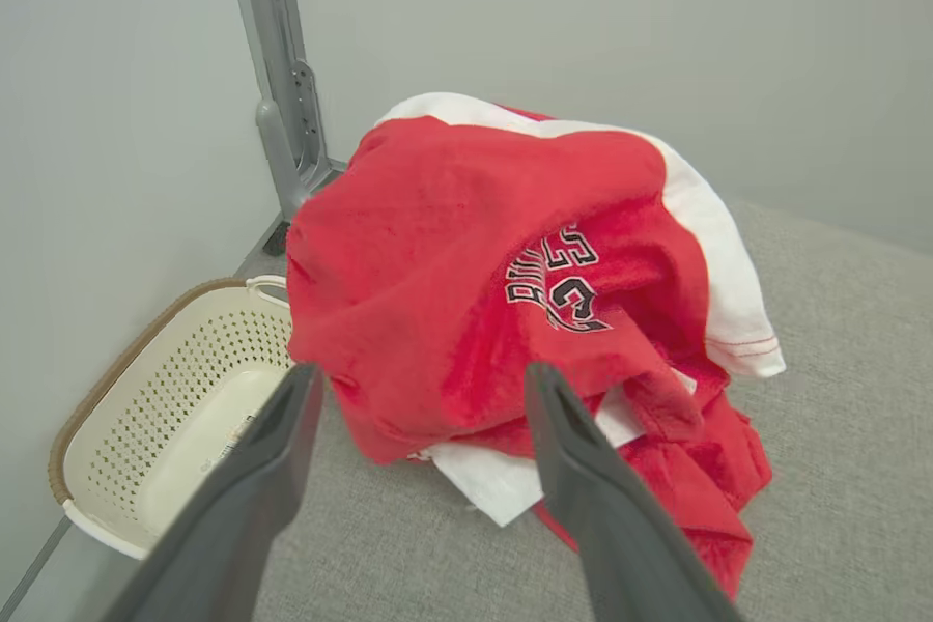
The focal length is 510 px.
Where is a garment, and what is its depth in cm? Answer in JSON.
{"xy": [469, 252], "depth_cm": 18.3}
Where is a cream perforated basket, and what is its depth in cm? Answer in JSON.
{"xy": [158, 407], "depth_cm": 57.5}
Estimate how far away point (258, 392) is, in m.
0.65
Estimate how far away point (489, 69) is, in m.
0.65
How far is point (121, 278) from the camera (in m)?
0.51
